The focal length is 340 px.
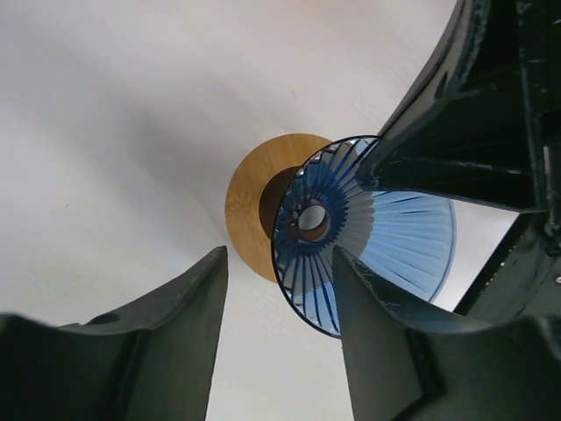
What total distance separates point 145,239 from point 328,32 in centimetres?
29.8

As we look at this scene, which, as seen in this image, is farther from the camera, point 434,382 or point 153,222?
point 153,222

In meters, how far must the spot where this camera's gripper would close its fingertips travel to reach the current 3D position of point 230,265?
0.220

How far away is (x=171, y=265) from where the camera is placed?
1.142 feet

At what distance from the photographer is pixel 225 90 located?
0.359m

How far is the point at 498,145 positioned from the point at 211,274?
0.376ft

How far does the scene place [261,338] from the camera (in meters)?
0.366

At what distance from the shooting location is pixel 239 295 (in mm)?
362

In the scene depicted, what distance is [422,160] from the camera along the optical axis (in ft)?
0.491

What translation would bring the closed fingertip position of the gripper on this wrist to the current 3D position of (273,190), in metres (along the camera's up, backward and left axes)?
(0.035, -0.111, 0.006)

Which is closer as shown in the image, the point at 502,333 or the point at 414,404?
the point at 502,333

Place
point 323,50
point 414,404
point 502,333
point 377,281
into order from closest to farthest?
point 502,333 < point 414,404 < point 377,281 < point 323,50

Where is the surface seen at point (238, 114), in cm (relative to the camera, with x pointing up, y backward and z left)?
(10.4, -36.1, 4.7)

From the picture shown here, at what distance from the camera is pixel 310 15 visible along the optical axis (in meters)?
0.376

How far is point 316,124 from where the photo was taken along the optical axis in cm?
37.8

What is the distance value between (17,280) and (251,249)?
0.780ft

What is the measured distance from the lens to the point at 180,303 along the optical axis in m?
0.087

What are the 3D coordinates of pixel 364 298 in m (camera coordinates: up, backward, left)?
(-0.024, -0.095, -0.022)

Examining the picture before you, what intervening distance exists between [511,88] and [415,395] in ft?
0.307

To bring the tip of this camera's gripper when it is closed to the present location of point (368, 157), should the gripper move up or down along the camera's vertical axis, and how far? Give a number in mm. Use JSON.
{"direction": "up", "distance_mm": 45}

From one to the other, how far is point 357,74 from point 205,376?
366mm

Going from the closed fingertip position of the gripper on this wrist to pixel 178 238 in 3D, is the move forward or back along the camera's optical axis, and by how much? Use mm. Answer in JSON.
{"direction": "forward", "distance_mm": 200}

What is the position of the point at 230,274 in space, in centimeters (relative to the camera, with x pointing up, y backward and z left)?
(-6.5, -36.0, 5.6)

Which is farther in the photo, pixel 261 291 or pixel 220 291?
pixel 261 291

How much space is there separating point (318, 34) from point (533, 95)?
1.083 ft

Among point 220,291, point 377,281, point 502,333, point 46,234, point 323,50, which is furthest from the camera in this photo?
point 323,50

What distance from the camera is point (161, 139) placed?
346 mm
